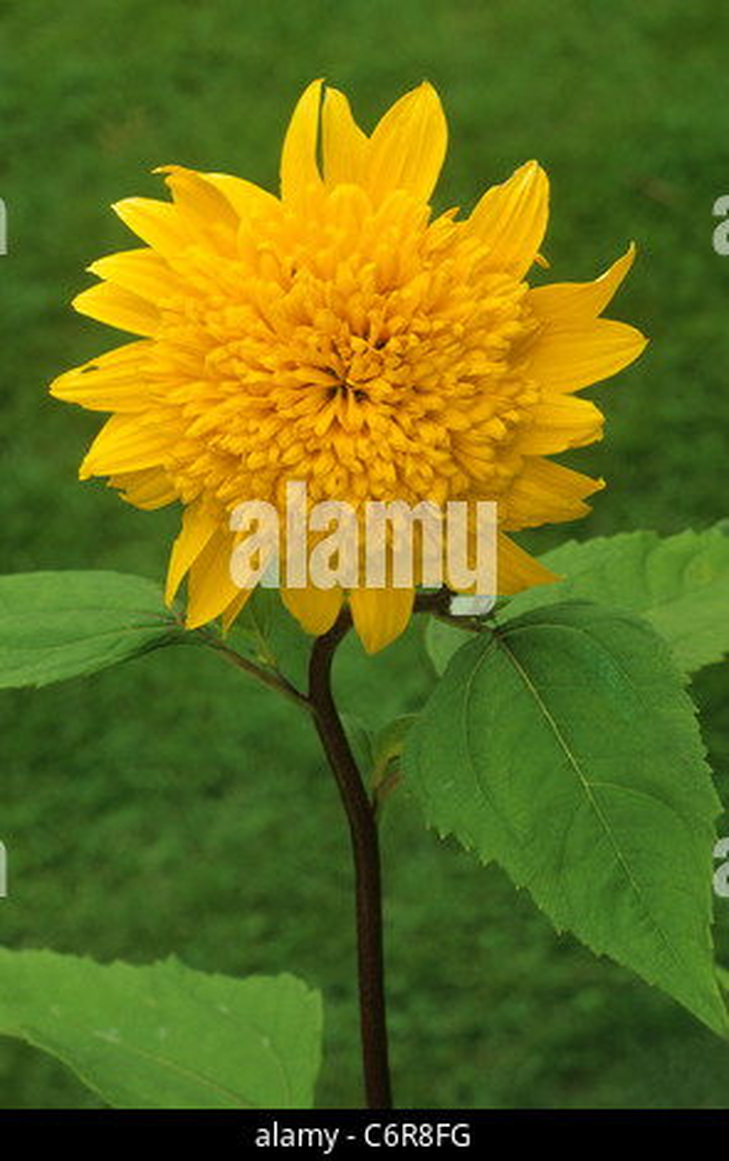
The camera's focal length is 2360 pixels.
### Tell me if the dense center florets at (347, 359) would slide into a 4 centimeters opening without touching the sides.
No.

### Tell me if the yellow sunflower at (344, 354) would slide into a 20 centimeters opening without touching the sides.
Yes.

